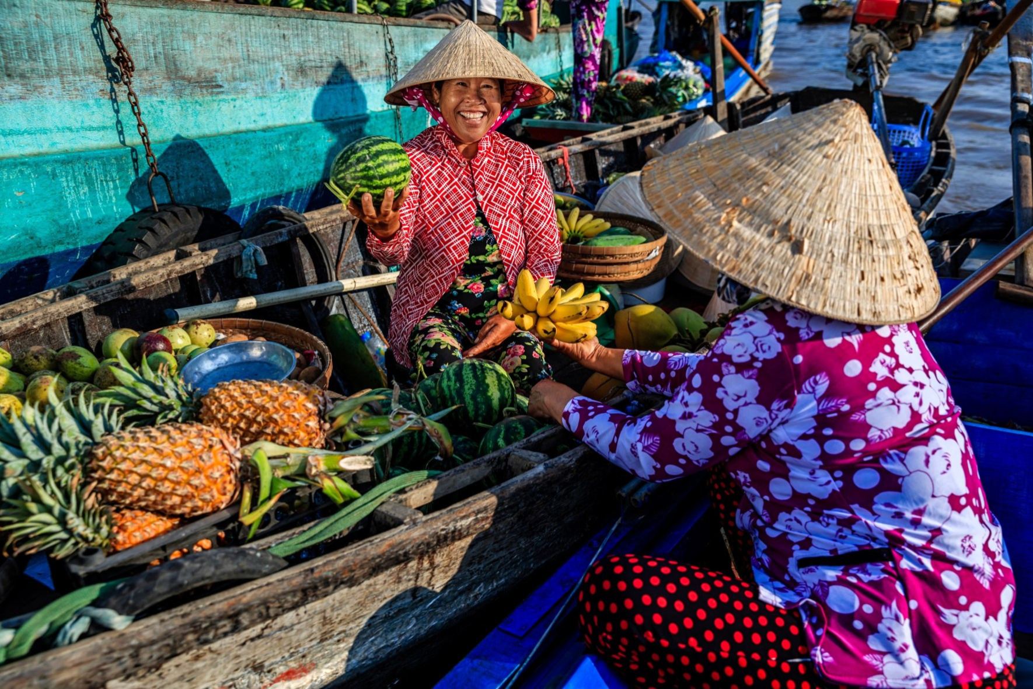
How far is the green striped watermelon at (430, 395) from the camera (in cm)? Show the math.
Edge pixels: (428, 375), (437, 411)
True size ≈ 15.0 cm
Size in the image = √((437 − 428)² + (411 − 375)²) = 37 px
Focal length ≈ 740 px
Distance from the camera = focal length × true size ÷ size in the image = 740 × 15.0 ÷ 37 = 300.0 cm
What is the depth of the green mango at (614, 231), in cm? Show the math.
Edge pixels: (596, 235), (632, 232)
True size ≈ 22.9 cm
Size in the image = √((632 − 596)² + (235 − 232)²) = 36 px
Distance from the camera = focal length × true size ÷ size in the image = 740 × 22.9 ÷ 36 = 470.7 cm
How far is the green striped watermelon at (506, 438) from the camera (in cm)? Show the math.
Edge pixels: (478, 451), (542, 424)
True size ≈ 25.6 cm
Size in the image = √((542 − 478)² + (451 − 424)²) = 69 px
Distance from the camera = focal length × true size ÷ size in the image = 740 × 25.6 ÷ 69 = 274.6 cm
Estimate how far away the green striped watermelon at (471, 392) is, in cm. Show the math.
Edge pixels: (437, 391), (515, 391)
True size ≈ 31.2 cm
Size in the image = 515 − 437 = 78 px
Distance from the camera = focal length × true size ÷ size in the image = 740 × 31.2 ÷ 78 = 296.0 cm
